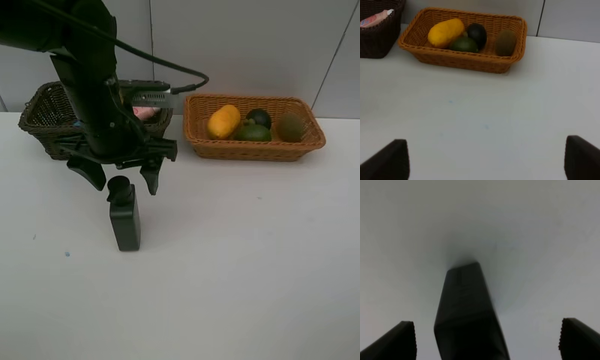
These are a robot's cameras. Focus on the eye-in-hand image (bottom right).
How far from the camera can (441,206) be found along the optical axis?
0.204 meters

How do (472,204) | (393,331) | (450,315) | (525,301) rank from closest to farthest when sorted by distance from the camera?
(393,331) < (450,315) < (472,204) < (525,301)

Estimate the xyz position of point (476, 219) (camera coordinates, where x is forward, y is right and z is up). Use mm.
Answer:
(210, -5, 48)

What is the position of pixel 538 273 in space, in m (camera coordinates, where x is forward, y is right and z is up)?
(0.232, 0.057, -0.001)

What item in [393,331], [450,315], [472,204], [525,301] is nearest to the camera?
[393,331]

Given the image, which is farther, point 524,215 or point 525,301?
point 525,301

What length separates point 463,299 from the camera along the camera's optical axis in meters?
0.146

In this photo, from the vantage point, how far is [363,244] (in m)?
0.206

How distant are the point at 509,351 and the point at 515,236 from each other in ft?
0.420

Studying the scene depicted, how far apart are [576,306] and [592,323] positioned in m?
0.032

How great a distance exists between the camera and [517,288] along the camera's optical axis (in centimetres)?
23.4

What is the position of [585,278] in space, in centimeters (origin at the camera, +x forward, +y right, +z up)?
(23.9, 10.8, -0.7)

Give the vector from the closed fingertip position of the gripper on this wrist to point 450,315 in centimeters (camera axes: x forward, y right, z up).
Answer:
(0.5, -2.1, 0.5)

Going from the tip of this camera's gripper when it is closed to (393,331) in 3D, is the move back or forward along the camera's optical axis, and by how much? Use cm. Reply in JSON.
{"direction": "back", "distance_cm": 2.1}

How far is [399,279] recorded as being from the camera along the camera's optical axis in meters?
0.218

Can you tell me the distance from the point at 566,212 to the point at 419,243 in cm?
14.1

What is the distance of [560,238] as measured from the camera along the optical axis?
0.224 metres

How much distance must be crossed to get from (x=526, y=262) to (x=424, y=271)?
0.100m

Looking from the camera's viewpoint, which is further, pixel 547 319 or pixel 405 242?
pixel 547 319

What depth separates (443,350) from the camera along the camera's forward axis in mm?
124

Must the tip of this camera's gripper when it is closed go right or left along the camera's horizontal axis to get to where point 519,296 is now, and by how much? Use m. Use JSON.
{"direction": "right", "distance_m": 0.036}

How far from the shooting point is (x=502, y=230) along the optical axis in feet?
0.708

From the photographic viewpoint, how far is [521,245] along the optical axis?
22.2cm

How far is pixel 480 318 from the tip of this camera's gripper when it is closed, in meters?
0.007

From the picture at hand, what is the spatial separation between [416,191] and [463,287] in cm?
9.7

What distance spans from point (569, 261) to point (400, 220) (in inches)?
6.58

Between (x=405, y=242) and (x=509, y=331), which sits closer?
(x=405, y=242)
